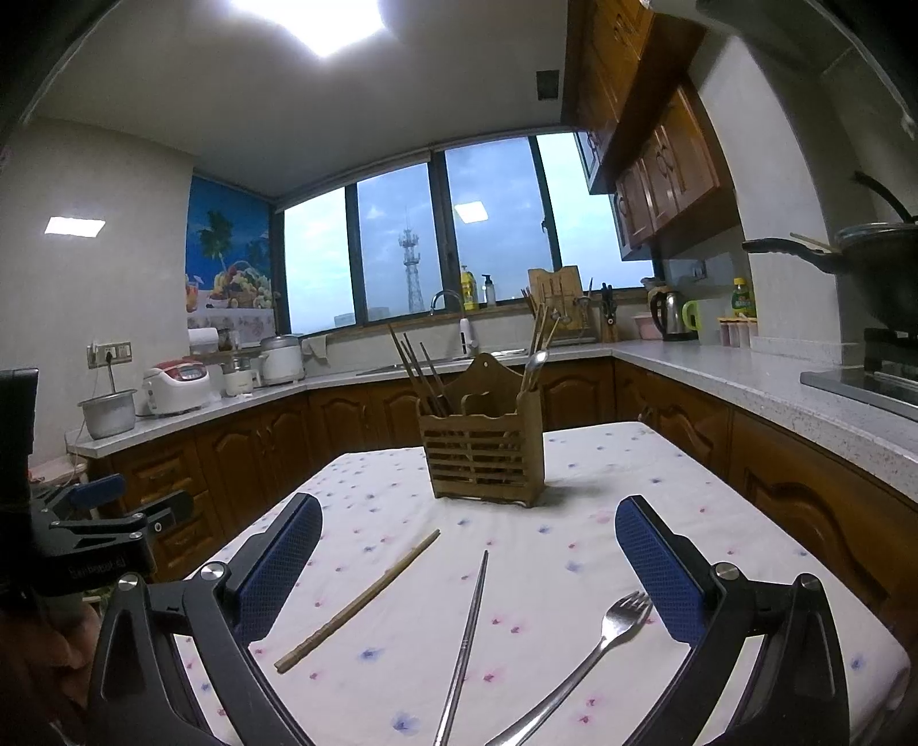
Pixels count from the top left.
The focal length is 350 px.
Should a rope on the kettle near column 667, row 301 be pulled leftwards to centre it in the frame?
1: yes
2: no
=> 1: yes
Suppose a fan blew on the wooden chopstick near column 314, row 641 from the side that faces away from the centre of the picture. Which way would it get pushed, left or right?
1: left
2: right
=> 2: right
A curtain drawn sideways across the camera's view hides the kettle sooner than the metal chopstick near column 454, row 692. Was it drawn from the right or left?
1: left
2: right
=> 2: right
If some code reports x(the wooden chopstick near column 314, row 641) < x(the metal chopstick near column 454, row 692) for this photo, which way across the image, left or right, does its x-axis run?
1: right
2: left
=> 1: right
